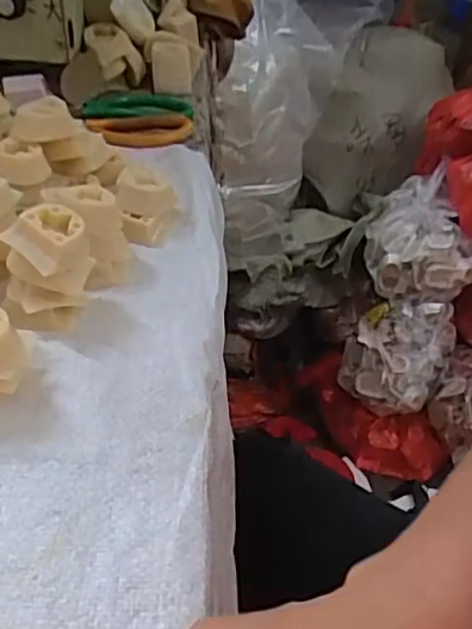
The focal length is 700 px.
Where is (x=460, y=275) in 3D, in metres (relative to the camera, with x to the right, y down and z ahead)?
(0.393, -0.067, 1.207)

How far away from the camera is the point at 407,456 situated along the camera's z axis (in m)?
1.249

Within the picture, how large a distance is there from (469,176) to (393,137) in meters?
0.281

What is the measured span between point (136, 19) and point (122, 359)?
451 millimetres

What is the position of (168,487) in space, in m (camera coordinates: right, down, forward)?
(-0.032, 0.083, 0.328)

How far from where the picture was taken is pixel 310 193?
54.14 inches

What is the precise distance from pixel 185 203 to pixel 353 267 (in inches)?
33.01

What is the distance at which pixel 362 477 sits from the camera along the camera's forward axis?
1.259 m

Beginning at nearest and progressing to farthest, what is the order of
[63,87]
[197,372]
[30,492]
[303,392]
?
[30,492] < [197,372] < [63,87] < [303,392]

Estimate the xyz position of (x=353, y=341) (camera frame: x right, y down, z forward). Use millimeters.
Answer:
(208, 48, 1224)

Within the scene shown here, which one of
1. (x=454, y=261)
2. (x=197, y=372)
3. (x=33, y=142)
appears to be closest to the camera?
(x=197, y=372)

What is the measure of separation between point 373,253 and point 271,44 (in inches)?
15.73

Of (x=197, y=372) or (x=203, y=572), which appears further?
(x=197, y=372)

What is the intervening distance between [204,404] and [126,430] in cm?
4.7

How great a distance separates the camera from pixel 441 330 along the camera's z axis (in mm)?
1240

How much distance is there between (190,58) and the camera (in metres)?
0.728

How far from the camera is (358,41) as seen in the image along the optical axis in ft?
4.986

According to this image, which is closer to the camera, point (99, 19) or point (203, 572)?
point (203, 572)

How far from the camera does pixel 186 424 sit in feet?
1.189

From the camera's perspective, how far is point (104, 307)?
437 mm

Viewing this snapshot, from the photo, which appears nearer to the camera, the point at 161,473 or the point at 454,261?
the point at 161,473

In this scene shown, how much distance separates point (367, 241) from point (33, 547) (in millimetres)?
1091

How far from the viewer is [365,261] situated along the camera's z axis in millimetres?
1306
